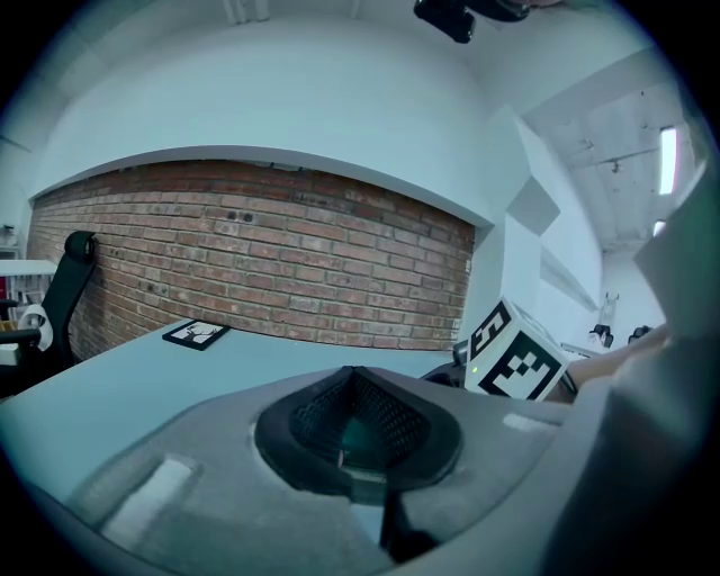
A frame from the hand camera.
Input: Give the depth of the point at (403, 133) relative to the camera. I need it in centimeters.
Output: Its depth is about 54.2 cm.
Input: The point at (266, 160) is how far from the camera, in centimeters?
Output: Around 51.5 cm.
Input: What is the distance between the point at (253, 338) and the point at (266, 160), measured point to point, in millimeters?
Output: roughly 678 mm
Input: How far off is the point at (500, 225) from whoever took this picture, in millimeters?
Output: The point at (500, 225) sits about 650 mm away.
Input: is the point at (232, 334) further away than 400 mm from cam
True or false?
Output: True.
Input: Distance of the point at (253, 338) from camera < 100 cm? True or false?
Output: True.
